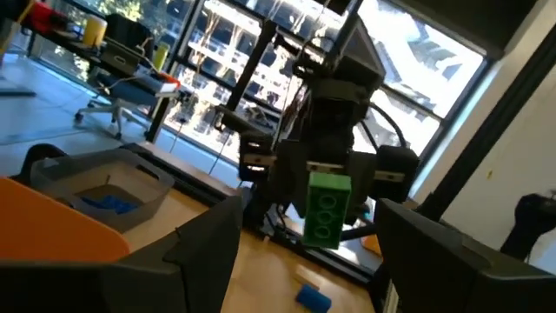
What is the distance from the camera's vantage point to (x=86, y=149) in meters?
2.287

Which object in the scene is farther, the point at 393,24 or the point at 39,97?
the point at 393,24

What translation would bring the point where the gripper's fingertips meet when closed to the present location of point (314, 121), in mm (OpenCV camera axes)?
(29, -63, 217)

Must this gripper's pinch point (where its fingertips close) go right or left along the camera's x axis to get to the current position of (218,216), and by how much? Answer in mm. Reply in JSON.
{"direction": "left", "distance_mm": 28}

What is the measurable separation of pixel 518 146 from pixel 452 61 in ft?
3.947

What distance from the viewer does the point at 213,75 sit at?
133.33 inches

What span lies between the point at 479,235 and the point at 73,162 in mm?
3675

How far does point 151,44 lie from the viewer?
8.701 ft

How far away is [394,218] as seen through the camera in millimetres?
85

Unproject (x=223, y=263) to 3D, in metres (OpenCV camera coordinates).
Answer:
(-0.017, 0.032, 0.085)

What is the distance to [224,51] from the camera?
334.7 cm

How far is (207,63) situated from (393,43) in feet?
7.319

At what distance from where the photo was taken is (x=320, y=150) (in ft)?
1.055

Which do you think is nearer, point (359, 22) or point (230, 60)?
point (359, 22)

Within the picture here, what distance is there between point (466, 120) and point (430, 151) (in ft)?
1.870

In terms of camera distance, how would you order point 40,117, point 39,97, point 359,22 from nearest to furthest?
point 359,22 → point 40,117 → point 39,97

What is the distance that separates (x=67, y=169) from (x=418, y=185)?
141.68 inches

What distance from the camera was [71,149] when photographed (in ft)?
7.163

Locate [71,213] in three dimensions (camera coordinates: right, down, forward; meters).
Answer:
(-0.228, 0.059, 0.303)

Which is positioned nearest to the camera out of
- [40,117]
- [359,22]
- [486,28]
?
[359,22]

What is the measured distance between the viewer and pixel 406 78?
337.8cm

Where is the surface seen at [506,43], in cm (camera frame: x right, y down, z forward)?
(245.2, -126.3, 302.1)

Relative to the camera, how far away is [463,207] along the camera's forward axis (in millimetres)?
2987

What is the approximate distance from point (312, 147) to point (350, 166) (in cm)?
4.9

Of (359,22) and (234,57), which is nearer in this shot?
(359,22)

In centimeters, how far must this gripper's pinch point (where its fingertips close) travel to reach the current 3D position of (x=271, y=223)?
61.2

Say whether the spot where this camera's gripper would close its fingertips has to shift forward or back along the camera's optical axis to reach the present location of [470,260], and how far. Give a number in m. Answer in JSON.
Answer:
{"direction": "back", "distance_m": 0.050}
